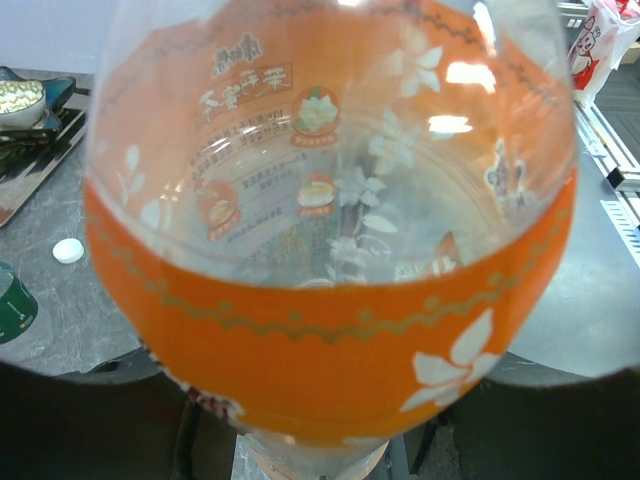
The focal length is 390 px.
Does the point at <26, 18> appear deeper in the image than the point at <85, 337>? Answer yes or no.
yes

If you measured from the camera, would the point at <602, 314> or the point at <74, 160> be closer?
the point at <602, 314>

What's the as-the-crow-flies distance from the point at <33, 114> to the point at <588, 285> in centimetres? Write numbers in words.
eighty-seven centimetres

